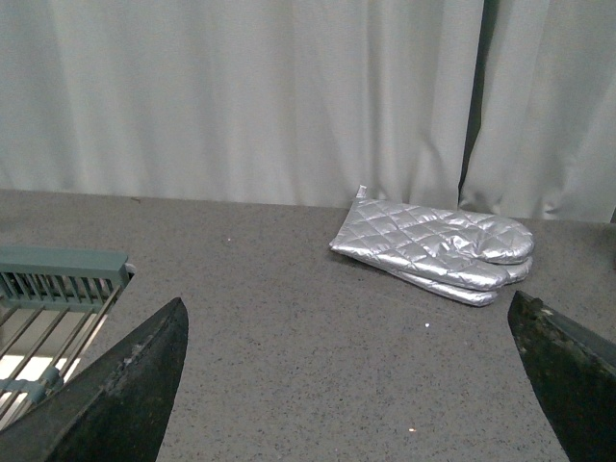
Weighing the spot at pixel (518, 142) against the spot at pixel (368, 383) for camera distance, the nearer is the spot at pixel (368, 383).
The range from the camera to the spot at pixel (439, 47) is 20.0 inches.
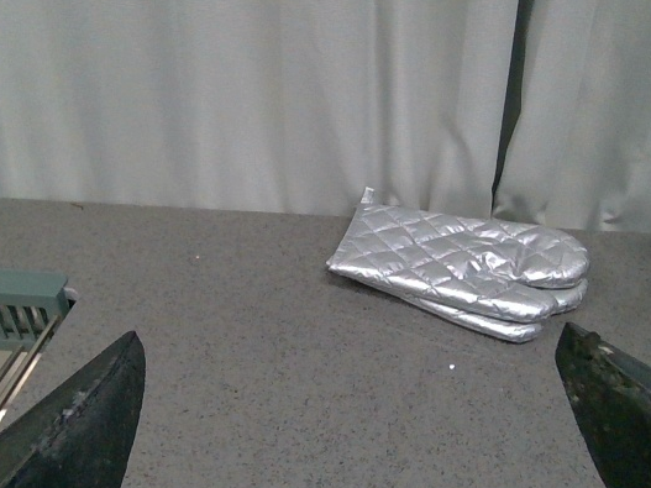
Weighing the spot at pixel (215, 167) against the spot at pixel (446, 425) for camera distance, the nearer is the spot at pixel (446, 425).
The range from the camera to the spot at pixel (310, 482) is 13.6 inches.
